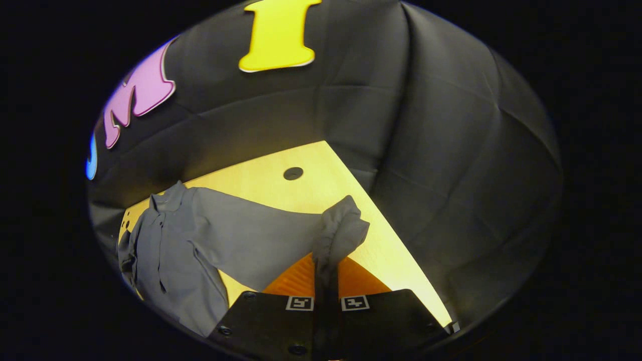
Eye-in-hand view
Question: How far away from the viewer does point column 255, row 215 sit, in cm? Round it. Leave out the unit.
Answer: 31

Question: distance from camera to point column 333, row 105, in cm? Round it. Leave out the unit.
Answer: 42

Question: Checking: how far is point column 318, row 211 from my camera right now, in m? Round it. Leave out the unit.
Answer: 0.31

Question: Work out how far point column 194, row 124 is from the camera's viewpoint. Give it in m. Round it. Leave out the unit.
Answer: 0.28

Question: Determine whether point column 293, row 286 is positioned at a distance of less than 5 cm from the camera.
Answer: No.

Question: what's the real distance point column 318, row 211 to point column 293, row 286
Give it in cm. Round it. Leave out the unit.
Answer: 22

